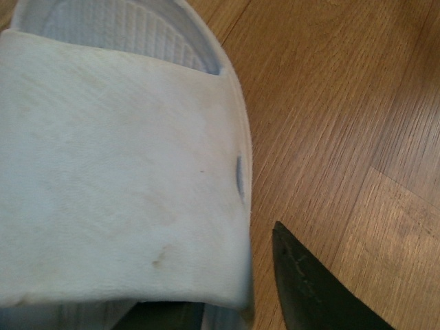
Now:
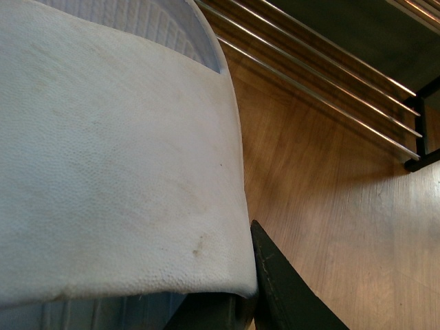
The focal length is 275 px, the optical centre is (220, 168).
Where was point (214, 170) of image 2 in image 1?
moved
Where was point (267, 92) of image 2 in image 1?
out of view
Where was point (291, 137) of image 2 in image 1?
out of view
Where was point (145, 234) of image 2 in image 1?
moved
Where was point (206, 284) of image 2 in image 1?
moved
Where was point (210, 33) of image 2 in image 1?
moved
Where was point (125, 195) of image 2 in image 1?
moved
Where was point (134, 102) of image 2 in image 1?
moved
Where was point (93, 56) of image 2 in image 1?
moved
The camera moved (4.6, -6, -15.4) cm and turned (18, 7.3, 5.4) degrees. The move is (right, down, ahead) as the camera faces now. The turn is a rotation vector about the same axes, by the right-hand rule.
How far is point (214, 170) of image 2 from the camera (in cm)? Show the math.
In image 1: it moved, so can't triangulate
Depth by eye: about 7.0 cm
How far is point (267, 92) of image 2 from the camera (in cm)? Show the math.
In image 1: out of view, so can't triangulate
Depth by eye: about 53.9 cm
